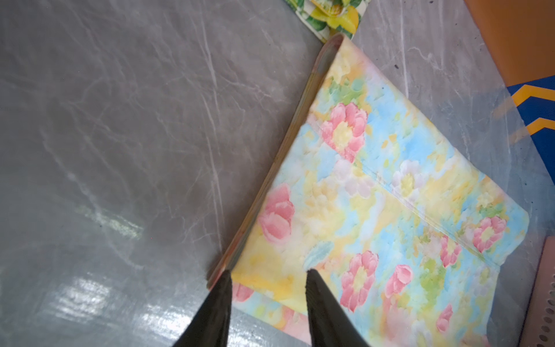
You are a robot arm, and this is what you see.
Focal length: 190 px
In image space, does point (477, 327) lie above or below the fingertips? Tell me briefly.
Point (477, 327) appears below the fingertips in the frame.

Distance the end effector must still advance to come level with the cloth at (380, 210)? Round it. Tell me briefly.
0.08 metres.

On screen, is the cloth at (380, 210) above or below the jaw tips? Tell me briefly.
In the image, the cloth at (380, 210) is above the jaw tips.

